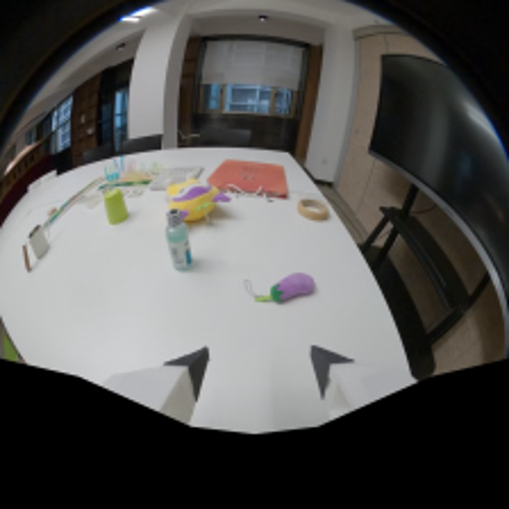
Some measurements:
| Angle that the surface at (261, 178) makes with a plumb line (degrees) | 89 |
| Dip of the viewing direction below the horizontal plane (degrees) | 41 |
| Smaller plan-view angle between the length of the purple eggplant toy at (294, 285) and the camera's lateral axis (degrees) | 23 |
